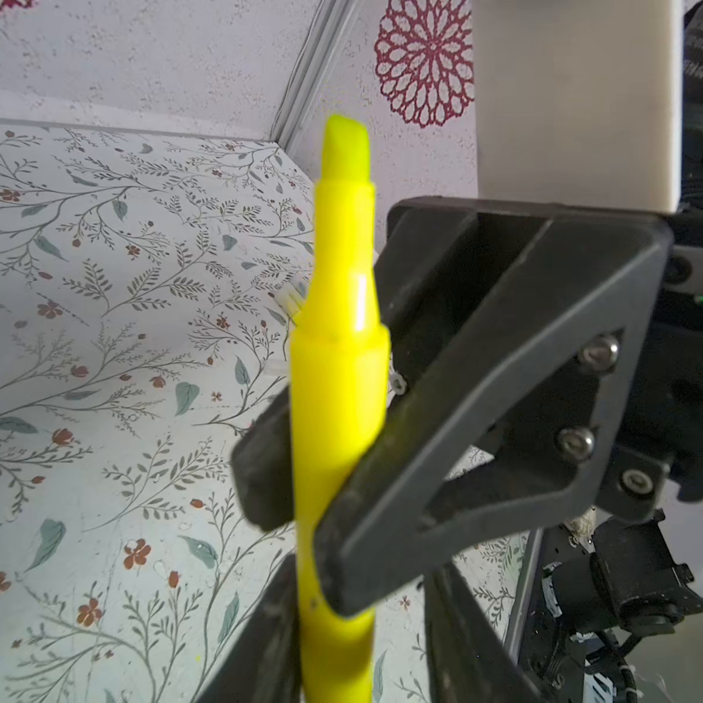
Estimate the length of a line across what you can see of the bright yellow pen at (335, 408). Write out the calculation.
Physical size ≈ 1.5 cm
Opposite edges: (291, 408), (384, 409)
Size in the image = √((384 - 291)² + (409 - 408)²) = 93 px
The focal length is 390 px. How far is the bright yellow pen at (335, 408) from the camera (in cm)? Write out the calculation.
Distance = focal length × physical size / size in the image = 390 × 1.5 / 93 = 6.3 cm
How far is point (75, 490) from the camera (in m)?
0.258
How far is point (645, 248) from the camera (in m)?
0.074
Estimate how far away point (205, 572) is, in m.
0.270
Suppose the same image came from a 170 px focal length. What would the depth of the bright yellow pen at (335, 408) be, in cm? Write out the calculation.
Distance = focal length × physical size / size in the image = 170 × 1.5 / 93 = 2.7 cm
